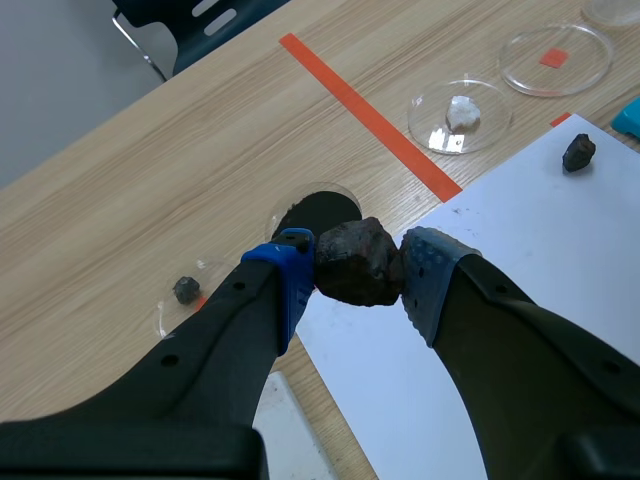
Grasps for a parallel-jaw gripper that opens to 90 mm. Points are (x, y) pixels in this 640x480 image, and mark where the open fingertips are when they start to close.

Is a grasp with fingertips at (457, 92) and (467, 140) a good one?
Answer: Yes

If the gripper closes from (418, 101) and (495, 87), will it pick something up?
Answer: No

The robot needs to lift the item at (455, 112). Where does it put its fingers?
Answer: [[435, 117], [491, 113]]

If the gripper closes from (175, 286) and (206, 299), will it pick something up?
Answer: Yes

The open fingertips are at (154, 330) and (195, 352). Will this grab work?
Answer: No

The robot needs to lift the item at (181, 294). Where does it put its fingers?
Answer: [[177, 275], [202, 315]]

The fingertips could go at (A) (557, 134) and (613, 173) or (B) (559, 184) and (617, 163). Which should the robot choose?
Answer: A

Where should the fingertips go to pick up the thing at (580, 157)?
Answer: [[549, 151], [606, 165]]

